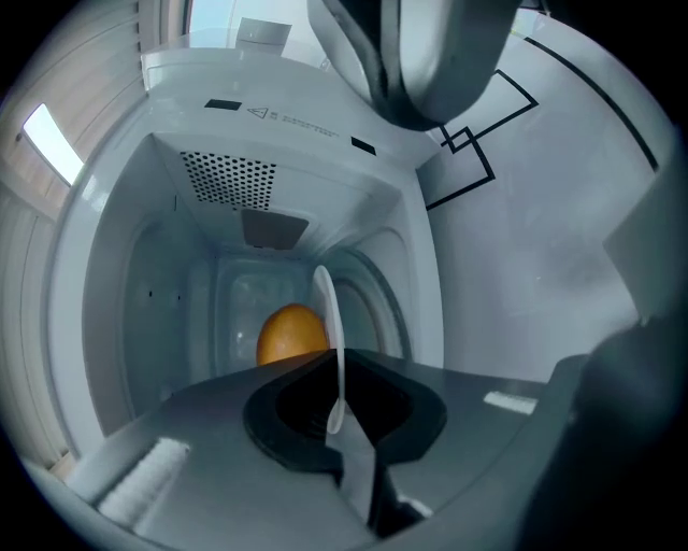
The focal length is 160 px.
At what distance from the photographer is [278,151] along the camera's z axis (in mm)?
77

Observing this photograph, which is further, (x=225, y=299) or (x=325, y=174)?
(x=225, y=299)

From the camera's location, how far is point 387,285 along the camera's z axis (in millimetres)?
137

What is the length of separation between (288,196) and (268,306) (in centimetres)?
22.6

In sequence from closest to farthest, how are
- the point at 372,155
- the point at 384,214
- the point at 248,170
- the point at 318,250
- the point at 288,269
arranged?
the point at 248,170 < the point at 372,155 < the point at 384,214 < the point at 318,250 < the point at 288,269

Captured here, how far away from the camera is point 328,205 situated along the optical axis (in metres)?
0.135

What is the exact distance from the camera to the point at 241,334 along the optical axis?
0.251 meters

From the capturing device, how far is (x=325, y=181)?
0.348 feet

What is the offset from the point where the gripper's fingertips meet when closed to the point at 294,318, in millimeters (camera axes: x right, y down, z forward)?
(-49, -16, 22)

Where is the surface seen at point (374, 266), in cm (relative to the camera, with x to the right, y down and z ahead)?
(3.0, -0.7, 15.2)

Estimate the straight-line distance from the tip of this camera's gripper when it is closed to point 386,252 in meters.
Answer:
0.084

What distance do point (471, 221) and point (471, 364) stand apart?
0.131 meters

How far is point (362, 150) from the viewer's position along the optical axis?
105 millimetres

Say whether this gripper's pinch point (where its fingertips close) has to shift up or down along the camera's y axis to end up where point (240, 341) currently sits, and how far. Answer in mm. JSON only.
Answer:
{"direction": "down", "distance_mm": 66}

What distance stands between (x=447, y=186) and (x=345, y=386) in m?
0.195

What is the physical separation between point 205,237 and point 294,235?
0.116m

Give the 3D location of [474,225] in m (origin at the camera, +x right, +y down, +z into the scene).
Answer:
(0.115, -0.042, 0.116)

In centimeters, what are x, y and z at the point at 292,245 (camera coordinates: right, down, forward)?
(-7.1, -4.0, 22.2)

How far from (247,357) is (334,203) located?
287mm

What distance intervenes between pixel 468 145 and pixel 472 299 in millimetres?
145

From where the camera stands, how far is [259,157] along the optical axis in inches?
3.09

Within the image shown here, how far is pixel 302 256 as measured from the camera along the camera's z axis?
271 millimetres

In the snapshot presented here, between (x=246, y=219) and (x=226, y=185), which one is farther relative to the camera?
(x=246, y=219)

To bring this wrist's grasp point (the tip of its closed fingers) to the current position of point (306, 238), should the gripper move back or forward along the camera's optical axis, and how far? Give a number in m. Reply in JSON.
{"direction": "forward", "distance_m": 0.091}

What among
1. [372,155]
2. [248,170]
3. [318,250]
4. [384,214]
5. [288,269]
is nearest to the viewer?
[248,170]

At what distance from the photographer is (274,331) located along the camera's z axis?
125mm

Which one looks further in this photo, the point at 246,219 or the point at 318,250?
the point at 318,250
